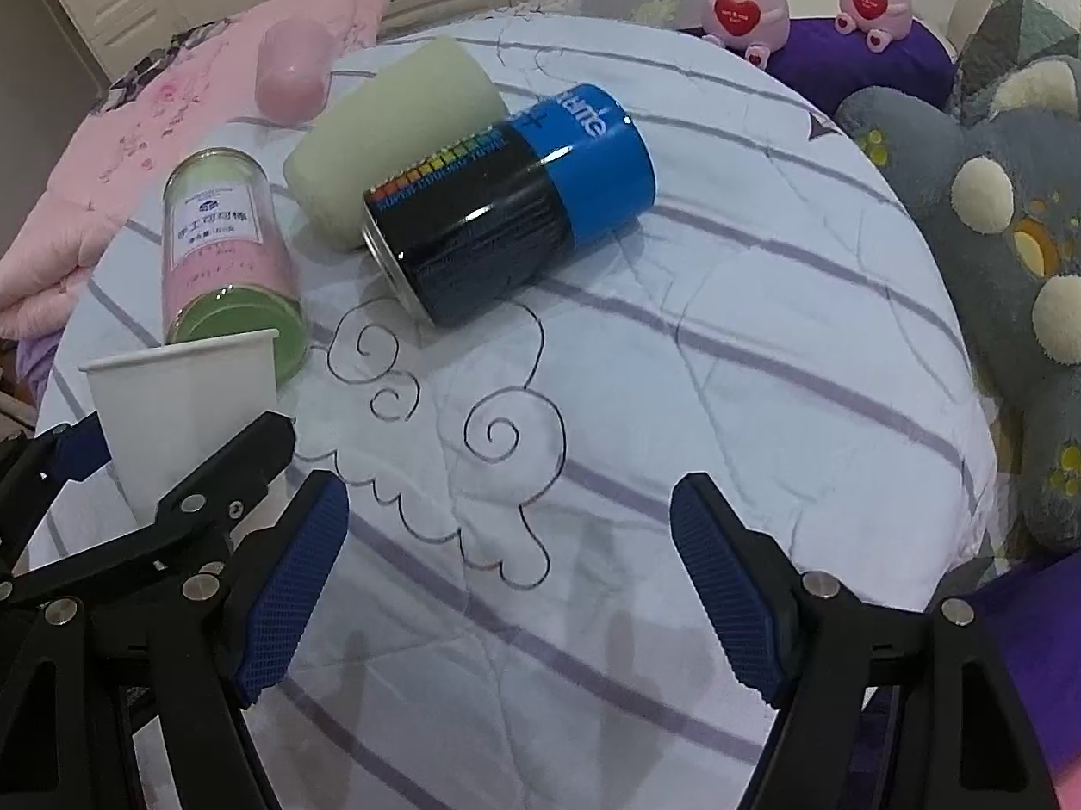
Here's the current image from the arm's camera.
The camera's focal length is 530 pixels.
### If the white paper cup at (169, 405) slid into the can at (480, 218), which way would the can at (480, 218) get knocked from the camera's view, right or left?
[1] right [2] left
1

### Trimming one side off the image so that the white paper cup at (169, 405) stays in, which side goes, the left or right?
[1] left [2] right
2

